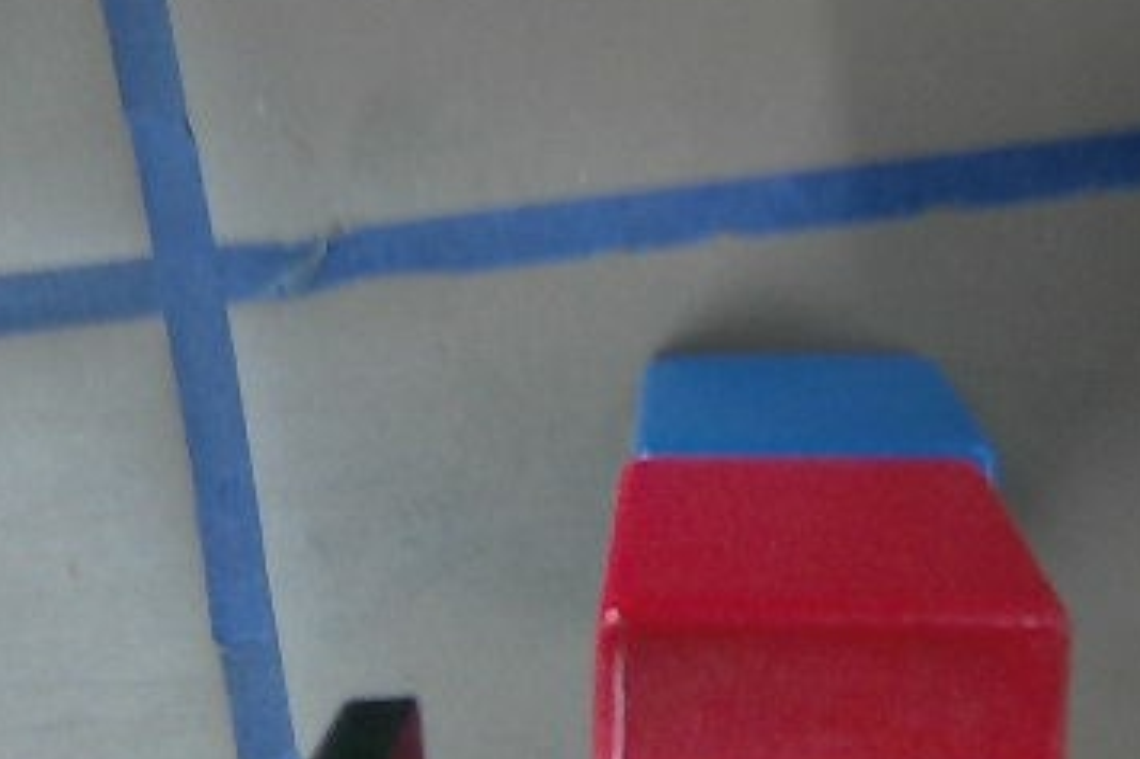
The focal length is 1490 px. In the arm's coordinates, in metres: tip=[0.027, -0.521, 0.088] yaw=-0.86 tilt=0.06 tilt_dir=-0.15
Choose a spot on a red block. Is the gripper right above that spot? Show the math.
Red block: at (830, 632)
Going straight down, the gripper lands at: (865, 718)
Offset right in the picture ~ -0.004 m
Offset up in the picture ~ 0.012 m
Picture right, in the arm's axes = (cos(yaw), sin(yaw)) = (cos(-0.86), sin(-0.86)) = (0.652, -0.758)
Picture up, in the arm's axes = (-sin(yaw), cos(yaw)) = (0.758, 0.652)
Move = offset right * picture right + offset up * picture up = -0.004 * (0.652, -0.758) + 0.012 * (0.758, 0.652) = (0.006, 0.011) m
Goal = tip + move = (0.027, -0.521) + (0.006, 0.011) = (0.033, -0.510) m
Distance to move = sqrt(0.006**2 + 0.011**2) = 0.013 m
Lined up (within 0.02 m)? 0.013 < 0.02, so yes
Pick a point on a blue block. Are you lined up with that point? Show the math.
Blue block: at (709, 405)
Going straight down, the gripper lands at: (865, 718)
Offset right in the picture ~ -0.016 m
Offset up in the picture ~ 0.022 m
Picture right, in the arm's axes = (cos(yaw), sin(yaw)) = (cos(-0.86), sin(-0.86)) = (0.652, -0.758)
Picture up, in the arm's axes = (-sin(yaw), cos(yaw)) = (0.758, 0.652)
Move = offset right * picture right + offset up * picture up = -0.016 * (0.652, -0.758) + 0.022 * (0.758, 0.652) = (0.006, 0.026) m
Goal = tip + move = (0.027, -0.521) + (0.006, 0.026) = (0.033, -0.495) m
Distance to move = sqrt(0.006**2 + 0.026**2) = 0.027 m
Lined up (within 0.02 m)? 0.027 >= 0.02, so no
